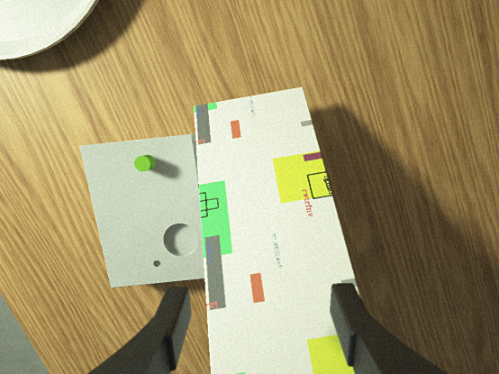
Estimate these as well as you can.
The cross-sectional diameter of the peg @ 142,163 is 0.4 inches.
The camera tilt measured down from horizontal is 81°.
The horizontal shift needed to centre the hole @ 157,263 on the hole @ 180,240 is 1.1 inches.
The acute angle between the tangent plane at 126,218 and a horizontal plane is 0°.
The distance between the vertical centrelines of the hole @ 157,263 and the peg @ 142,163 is 3.1 inches.
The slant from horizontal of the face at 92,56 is 0°.
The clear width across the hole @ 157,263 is 0.2 inches.
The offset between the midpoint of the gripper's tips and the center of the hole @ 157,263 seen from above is 3.5 inches.
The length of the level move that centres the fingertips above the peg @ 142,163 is 3.5 inches.
